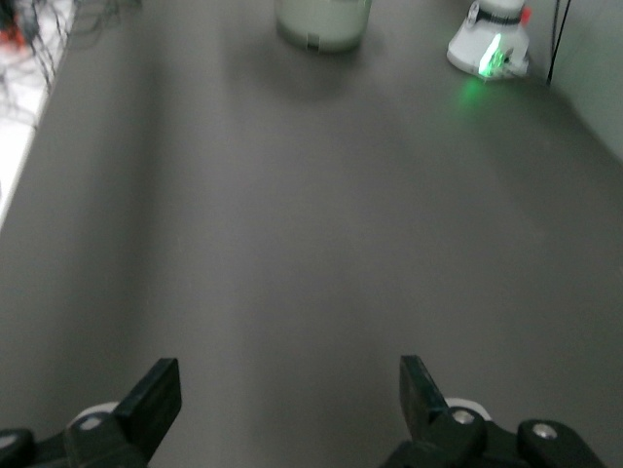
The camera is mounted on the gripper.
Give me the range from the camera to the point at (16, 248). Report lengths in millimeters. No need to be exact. 520 mm.
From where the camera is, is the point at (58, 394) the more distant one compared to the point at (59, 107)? No.
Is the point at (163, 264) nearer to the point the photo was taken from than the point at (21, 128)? Yes.
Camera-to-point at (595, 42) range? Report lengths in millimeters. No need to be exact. 852 mm.
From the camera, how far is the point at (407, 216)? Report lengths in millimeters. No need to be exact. 653 mm.
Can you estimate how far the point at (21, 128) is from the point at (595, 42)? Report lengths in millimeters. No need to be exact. 1189 mm.
